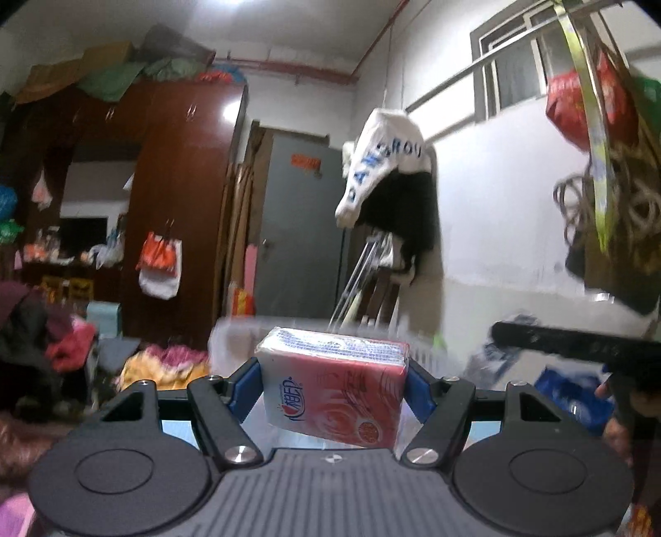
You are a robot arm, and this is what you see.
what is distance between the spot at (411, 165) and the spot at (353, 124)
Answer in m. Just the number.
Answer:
1.69
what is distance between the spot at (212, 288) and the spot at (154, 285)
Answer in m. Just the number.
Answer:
0.46
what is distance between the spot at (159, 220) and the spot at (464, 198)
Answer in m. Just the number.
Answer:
2.07
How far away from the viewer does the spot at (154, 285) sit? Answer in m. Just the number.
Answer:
2.04
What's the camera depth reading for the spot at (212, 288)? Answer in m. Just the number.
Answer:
2.22
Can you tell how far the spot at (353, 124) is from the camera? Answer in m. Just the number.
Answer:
2.68
